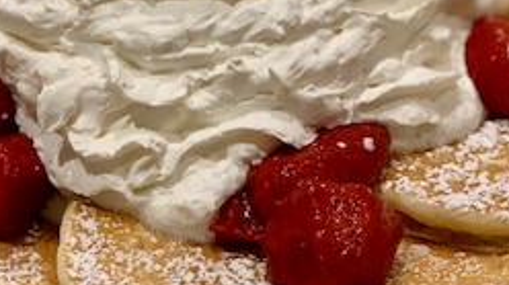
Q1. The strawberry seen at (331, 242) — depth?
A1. 47.8 centimetres

